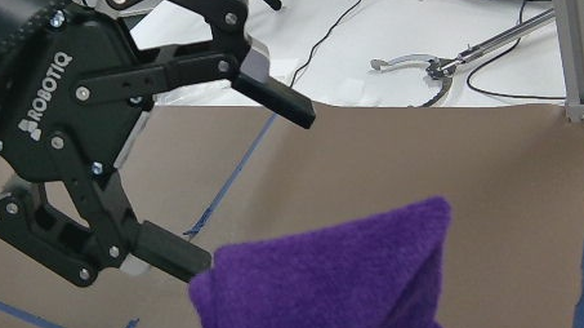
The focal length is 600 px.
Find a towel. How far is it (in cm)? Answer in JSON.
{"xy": [307, 313], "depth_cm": 13.5}
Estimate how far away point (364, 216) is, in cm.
62.8
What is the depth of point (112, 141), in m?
0.270
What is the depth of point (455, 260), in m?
0.540
